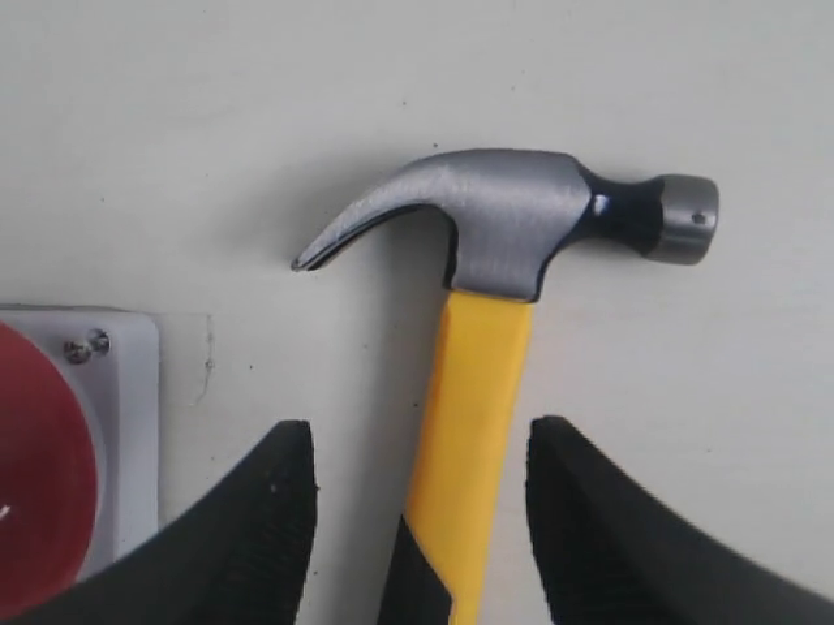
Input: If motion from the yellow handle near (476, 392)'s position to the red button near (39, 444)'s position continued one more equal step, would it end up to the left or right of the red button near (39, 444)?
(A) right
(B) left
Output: (B)
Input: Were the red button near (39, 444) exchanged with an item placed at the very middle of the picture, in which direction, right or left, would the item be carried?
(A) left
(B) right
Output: (A)
